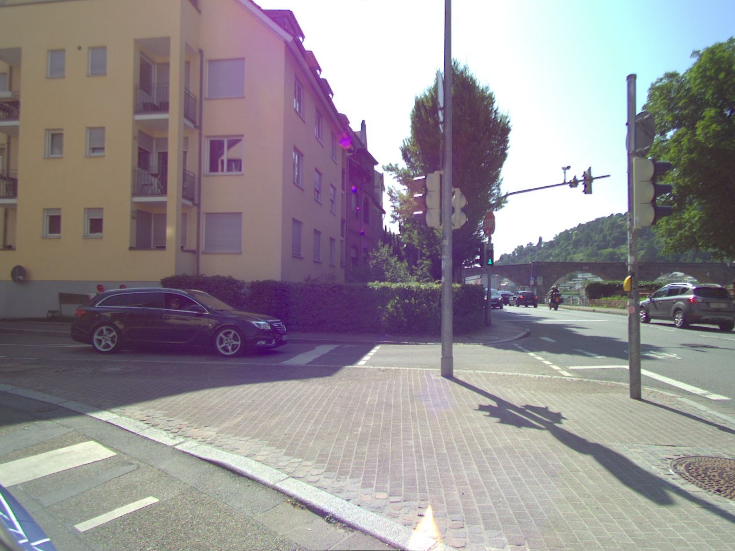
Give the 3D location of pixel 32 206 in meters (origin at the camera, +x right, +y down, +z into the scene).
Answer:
(-11.88, -2.37, 16.22)

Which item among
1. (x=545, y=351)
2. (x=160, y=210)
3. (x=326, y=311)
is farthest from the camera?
(x=160, y=210)

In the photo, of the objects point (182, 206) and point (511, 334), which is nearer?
point (511, 334)

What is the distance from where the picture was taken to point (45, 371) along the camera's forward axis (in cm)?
726

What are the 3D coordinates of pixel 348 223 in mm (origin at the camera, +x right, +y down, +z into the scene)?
(-1164, -3170, 29013)

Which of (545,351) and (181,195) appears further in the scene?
(181,195)

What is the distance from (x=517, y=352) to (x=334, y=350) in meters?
4.52

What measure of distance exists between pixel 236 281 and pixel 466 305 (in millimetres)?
8069

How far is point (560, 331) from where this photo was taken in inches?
625

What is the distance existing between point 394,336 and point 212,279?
6.00 meters

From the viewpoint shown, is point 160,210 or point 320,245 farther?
point 320,245

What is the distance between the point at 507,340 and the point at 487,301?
249 cm

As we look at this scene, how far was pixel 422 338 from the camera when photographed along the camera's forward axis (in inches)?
557

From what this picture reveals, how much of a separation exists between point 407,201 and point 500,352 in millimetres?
13188

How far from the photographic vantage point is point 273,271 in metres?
16.3

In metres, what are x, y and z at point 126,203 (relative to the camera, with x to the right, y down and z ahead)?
(-8.29, -2.40, 15.73)

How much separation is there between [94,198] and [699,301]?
21.4 m

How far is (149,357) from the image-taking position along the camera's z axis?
9.71 meters

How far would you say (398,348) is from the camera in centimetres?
1209

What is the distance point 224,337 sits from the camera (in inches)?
394

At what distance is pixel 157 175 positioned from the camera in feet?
56.6

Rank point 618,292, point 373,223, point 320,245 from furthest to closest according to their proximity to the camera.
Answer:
1. point 618,292
2. point 373,223
3. point 320,245

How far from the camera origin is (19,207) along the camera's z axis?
1628 centimetres
